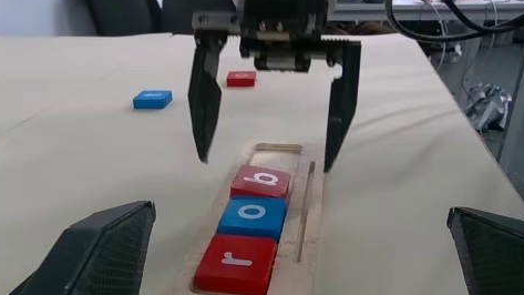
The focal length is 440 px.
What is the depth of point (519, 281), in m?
0.07
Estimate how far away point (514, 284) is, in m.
0.07
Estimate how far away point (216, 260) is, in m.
0.19
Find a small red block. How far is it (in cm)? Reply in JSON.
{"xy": [235, 266], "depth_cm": 18.3}
